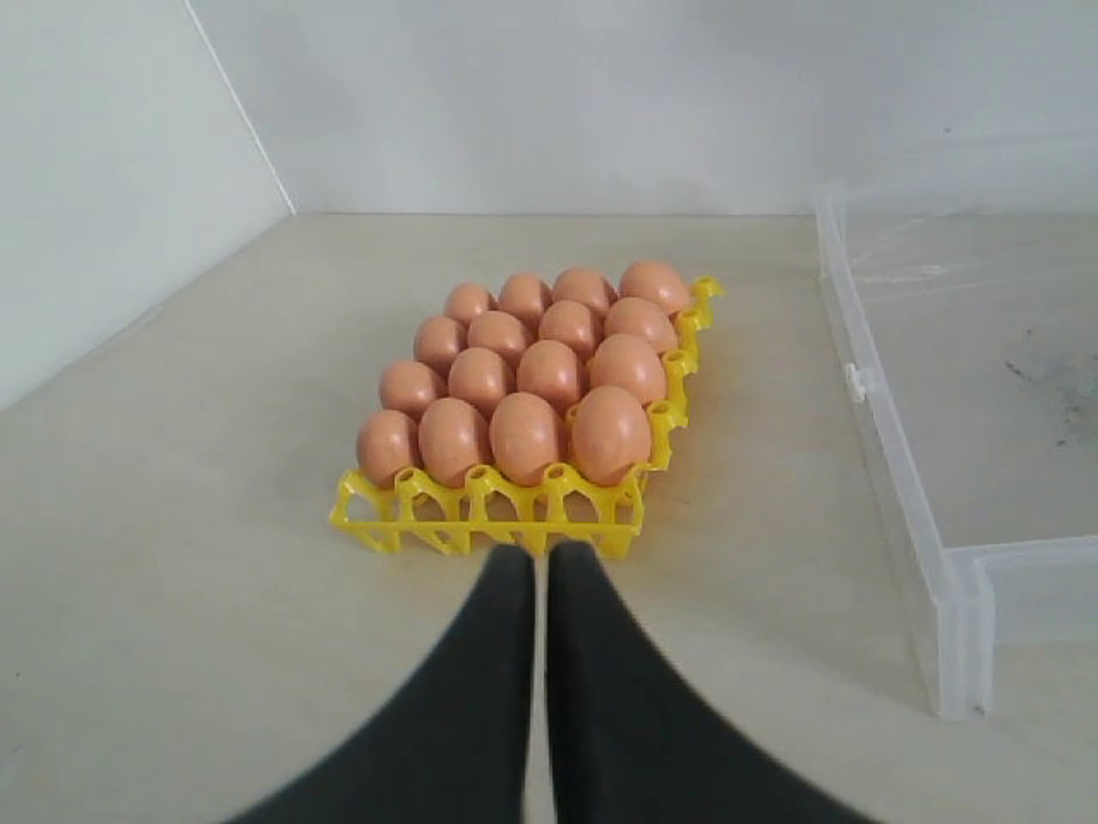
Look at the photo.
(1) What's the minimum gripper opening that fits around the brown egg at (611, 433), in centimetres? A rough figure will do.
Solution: ~4cm
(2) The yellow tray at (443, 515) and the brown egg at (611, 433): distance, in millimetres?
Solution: ~117mm
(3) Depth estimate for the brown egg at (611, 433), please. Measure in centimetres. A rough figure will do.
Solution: ~45cm
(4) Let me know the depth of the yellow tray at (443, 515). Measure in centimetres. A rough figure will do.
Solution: ~50cm
